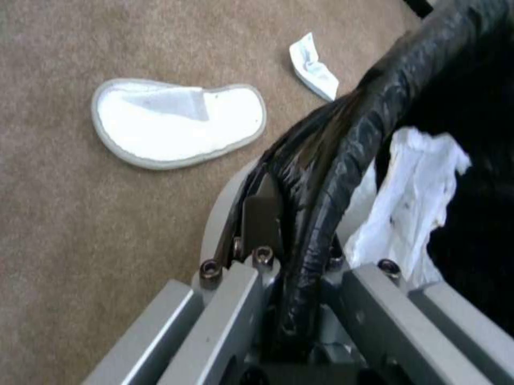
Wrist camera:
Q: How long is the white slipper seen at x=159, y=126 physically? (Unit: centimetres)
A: ~25.5 centimetres
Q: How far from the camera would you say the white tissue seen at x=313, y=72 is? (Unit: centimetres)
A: ~57.9 centimetres
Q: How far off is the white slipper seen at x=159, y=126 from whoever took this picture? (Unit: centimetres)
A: ~35.1 centimetres
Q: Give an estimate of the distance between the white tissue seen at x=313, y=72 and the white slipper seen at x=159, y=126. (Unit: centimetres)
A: ~36.8 centimetres
